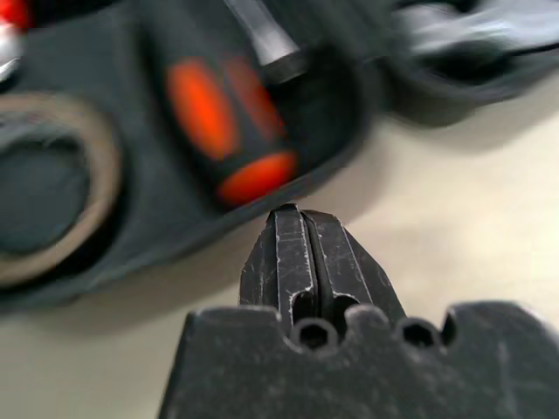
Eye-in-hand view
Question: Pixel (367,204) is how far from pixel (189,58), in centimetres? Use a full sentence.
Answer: The actual distance between pixel (189,58) and pixel (367,204) is close to 7.8 centimeters.

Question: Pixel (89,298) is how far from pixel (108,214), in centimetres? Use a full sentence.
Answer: The actual distance between pixel (108,214) and pixel (89,298) is close to 2.9 centimeters.

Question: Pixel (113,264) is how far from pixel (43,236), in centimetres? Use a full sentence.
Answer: The actual distance between pixel (43,236) and pixel (113,264) is close to 2.6 centimeters.

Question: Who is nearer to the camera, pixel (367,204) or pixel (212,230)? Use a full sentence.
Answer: Between pixel (367,204) and pixel (212,230), the one closer to the camera is pixel (212,230).

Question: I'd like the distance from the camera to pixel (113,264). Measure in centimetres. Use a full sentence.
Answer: The range from the camera to pixel (113,264) is 9.0 centimeters.

